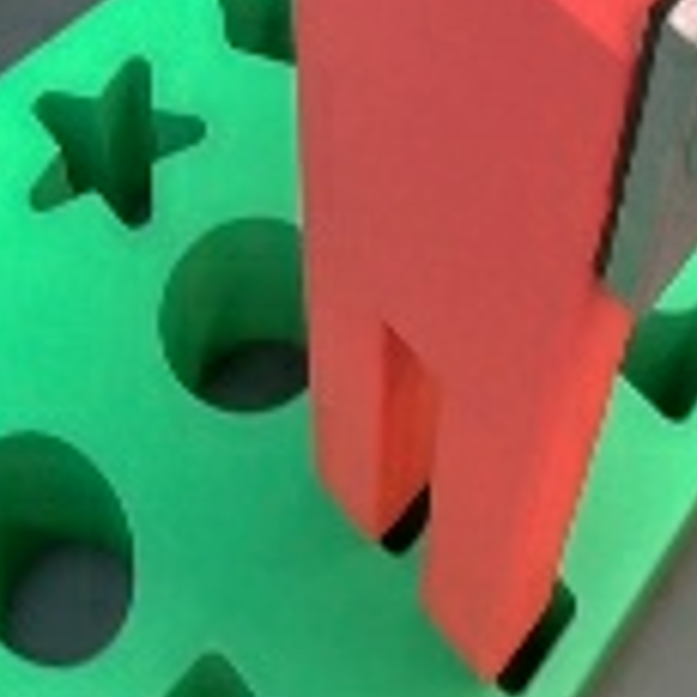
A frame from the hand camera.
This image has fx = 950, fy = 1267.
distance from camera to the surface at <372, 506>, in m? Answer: 0.228 m
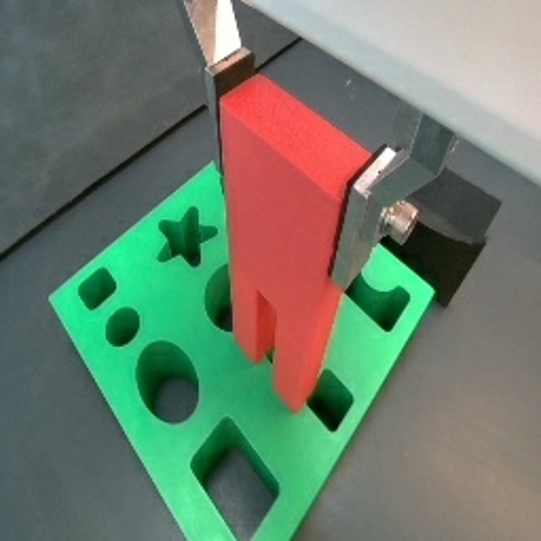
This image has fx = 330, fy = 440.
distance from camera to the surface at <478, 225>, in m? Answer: 0.351 m
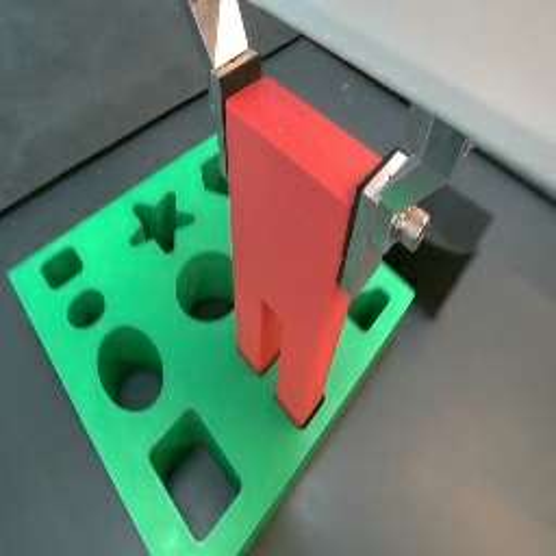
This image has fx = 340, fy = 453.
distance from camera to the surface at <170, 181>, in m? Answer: 0.312 m
